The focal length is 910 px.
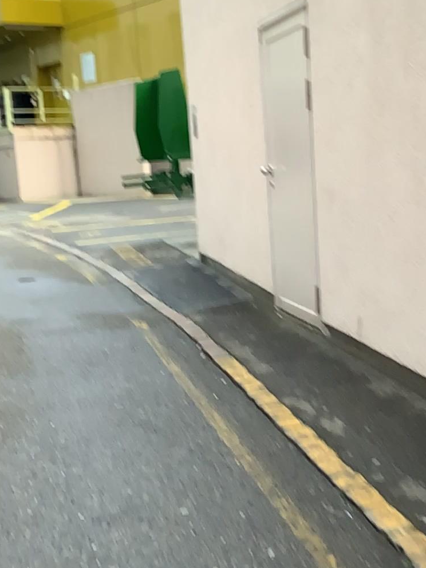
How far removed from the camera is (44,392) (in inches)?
194

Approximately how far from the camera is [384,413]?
447 cm

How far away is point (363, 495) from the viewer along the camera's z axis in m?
3.48

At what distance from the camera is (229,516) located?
11.1 feet

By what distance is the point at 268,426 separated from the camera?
4.41m

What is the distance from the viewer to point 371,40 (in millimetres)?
4680
